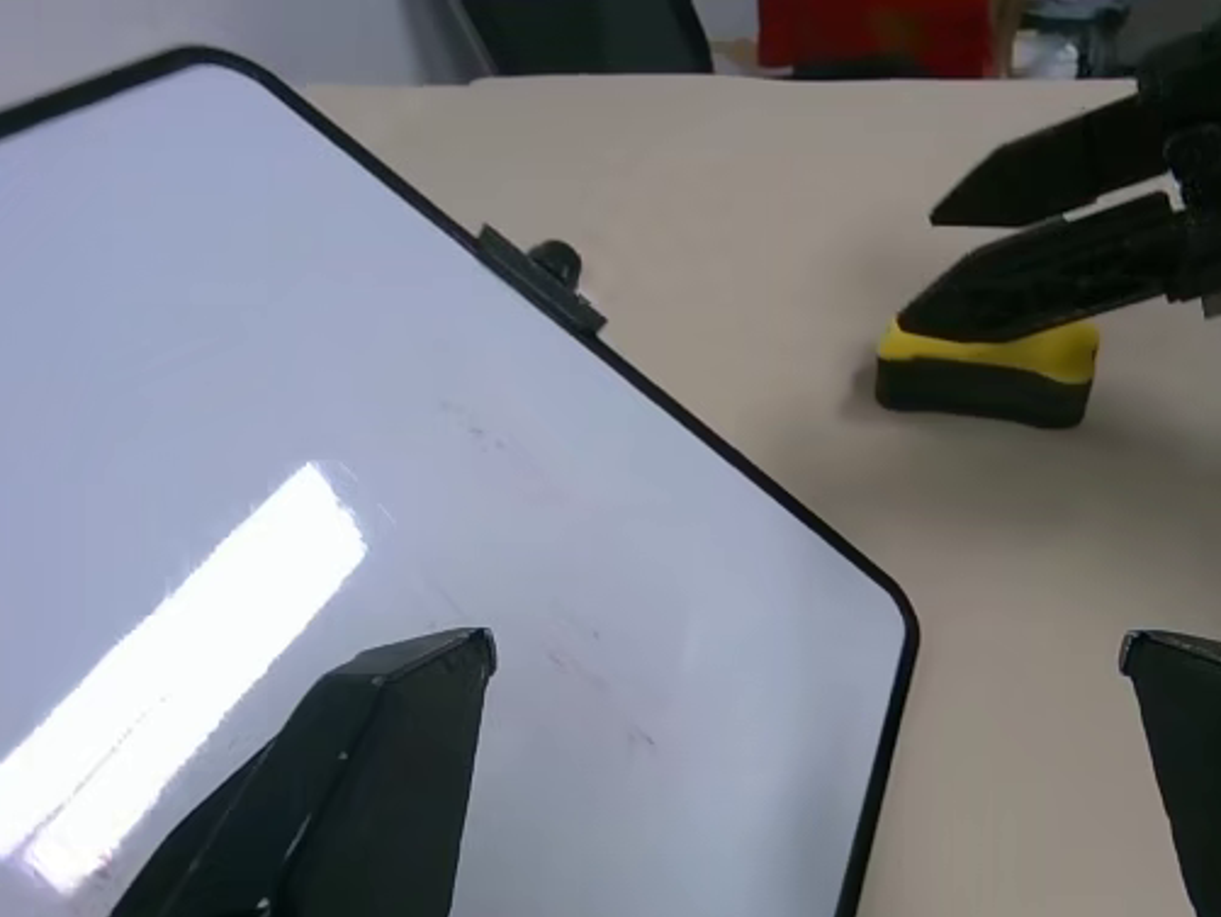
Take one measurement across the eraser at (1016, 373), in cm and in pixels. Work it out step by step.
True size ~ 6.9 cm
Edge pixels: (876, 372), (1093, 374)
Size in the image = sqrt((1093 - 876)**2 + (374 - 372)**2) = 217 px
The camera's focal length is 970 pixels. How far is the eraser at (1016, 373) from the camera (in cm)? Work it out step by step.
Distance from the camera = focal length * true size / size in the image = 970 * 6.9 / 217 = 30.8 cm
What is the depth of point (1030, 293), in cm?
25.9
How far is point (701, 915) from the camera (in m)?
0.177
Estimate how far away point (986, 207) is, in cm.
28.9
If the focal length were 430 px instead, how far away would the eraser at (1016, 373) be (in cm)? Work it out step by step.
Distance from the camera = focal length * true size / size in the image = 430 * 6.9 / 217 = 13.7 cm
